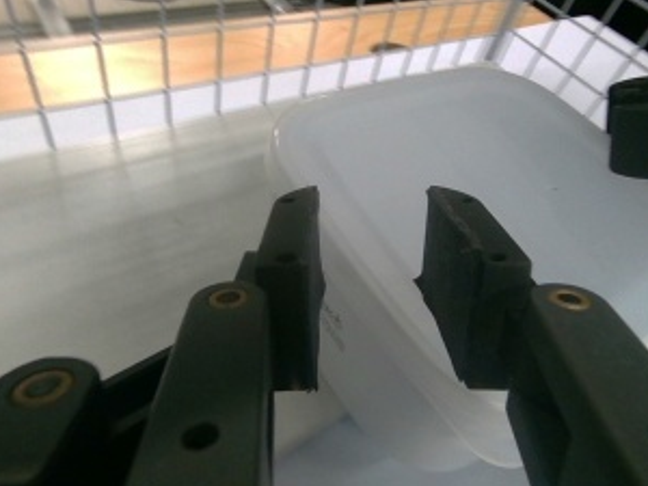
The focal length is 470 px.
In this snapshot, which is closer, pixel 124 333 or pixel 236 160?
pixel 124 333

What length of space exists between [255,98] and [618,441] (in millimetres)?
260

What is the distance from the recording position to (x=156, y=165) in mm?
216

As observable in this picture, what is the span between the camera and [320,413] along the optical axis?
0.17 meters

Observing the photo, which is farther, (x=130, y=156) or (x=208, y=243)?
(x=130, y=156)

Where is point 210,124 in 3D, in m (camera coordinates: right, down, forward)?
(-0.059, -0.062, 0.246)

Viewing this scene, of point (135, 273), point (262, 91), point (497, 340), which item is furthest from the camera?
point (262, 91)

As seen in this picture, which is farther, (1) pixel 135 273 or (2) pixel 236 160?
(2) pixel 236 160

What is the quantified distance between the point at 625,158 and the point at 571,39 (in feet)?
1.34

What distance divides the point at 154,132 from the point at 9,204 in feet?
0.24

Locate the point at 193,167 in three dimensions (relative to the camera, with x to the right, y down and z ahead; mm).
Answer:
(-60, -35, 220)

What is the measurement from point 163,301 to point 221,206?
0.05 m

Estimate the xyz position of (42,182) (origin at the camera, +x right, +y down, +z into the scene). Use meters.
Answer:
(-0.115, -0.025, 0.195)

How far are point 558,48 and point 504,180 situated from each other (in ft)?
1.22

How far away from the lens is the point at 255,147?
24.0 cm

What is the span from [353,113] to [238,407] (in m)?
0.14

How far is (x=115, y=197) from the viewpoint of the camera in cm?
19.7

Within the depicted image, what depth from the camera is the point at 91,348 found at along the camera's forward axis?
6.01 inches

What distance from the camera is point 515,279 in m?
0.07

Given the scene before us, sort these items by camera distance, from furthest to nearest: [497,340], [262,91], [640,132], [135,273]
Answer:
[262,91], [135,273], [640,132], [497,340]

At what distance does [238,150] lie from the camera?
23.5 cm

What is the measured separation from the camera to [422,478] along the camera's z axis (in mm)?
160

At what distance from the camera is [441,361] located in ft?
0.36
